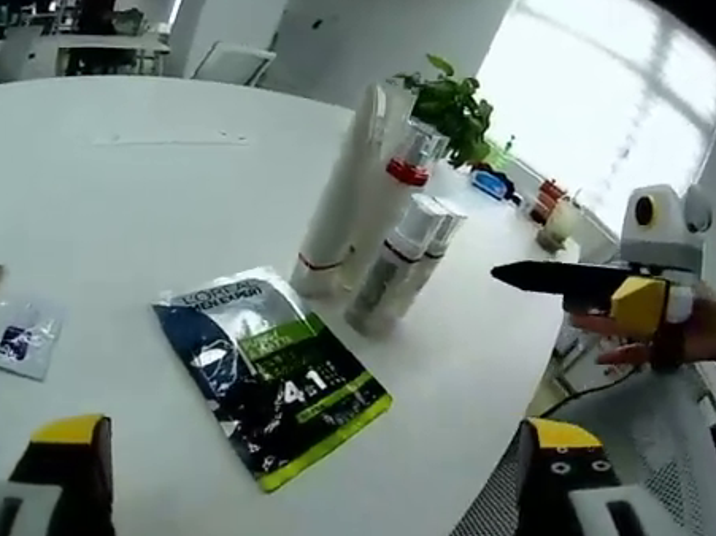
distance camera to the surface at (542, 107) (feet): 6.3
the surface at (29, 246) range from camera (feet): 0.6
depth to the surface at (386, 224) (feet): 0.9
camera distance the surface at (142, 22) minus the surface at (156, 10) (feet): -2.5
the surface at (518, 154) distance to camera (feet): 7.0
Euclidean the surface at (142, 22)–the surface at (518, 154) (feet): 13.0
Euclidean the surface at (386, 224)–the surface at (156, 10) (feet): 18.1
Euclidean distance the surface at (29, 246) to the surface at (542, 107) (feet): 8.6
